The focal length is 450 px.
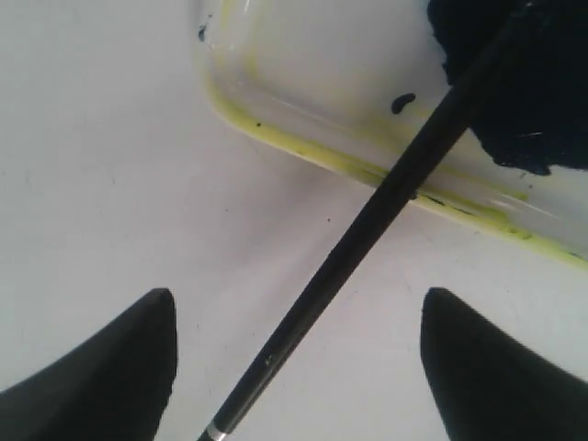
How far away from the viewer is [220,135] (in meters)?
0.20

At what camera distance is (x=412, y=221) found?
18.7 cm

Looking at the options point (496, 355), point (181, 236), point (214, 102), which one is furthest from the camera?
point (181, 236)

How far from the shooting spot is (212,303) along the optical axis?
213mm

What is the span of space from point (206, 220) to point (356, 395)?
10.3 centimetres

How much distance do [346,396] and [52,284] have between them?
15.5 cm

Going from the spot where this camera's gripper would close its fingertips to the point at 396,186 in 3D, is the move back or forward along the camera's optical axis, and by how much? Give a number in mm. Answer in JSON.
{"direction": "forward", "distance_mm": 49}

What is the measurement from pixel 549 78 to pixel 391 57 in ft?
0.19

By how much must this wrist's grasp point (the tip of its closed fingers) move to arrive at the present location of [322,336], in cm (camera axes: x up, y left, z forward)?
(-2.9, -1.1, 8.3)

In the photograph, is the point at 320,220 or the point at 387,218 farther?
the point at 320,220

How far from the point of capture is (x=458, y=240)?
184mm

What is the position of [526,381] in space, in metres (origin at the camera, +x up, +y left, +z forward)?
(-0.030, -0.038, 0.075)

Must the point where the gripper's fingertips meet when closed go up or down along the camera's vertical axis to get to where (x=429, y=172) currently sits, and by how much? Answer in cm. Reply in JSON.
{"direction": "up", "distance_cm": 4.2}

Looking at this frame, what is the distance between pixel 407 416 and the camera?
7.78 inches

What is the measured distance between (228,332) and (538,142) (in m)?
0.15

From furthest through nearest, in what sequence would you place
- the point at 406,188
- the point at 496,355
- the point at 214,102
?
the point at 214,102, the point at 406,188, the point at 496,355

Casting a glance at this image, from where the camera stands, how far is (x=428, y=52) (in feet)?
0.58

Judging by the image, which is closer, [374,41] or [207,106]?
[374,41]

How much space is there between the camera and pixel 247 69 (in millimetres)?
190

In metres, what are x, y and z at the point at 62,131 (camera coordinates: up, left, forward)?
(0.033, 0.110, 0.219)

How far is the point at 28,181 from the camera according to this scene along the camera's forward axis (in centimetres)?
22.7

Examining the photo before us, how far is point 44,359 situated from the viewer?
0.24 meters

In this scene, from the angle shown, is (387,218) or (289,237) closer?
(387,218)

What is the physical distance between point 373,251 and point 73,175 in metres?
0.15

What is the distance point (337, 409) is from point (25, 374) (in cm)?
16.6

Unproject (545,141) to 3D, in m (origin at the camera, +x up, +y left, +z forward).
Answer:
(0.022, -0.094, 0.170)

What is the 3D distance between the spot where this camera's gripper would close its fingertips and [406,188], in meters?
0.07
